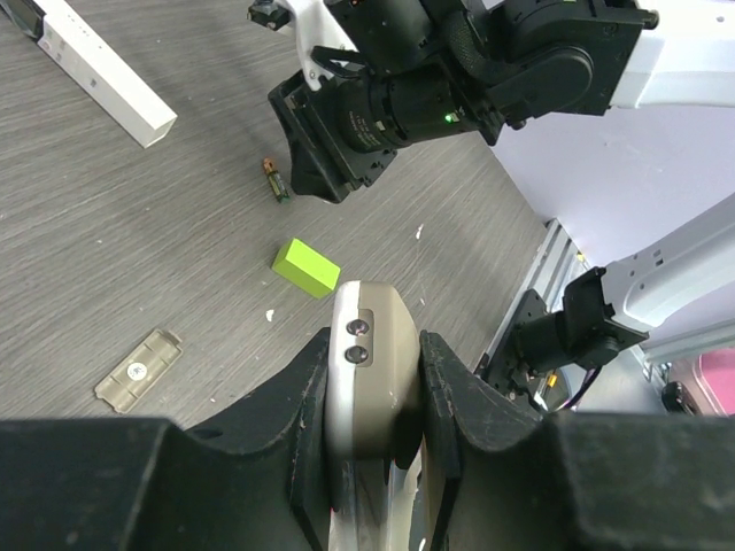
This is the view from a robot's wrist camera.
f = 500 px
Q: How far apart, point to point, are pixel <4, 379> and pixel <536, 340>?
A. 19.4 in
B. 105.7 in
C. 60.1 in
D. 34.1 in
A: A
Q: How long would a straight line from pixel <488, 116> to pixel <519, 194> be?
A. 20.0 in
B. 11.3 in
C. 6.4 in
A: A
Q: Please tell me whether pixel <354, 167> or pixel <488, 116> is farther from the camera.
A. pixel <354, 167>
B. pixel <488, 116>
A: A
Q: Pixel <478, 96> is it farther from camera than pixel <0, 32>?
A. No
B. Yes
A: A
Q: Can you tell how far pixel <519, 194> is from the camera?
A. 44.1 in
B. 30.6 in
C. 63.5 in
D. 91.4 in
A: B
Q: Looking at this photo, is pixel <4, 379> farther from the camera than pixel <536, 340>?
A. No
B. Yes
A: A
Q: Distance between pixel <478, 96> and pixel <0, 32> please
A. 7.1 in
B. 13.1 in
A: B
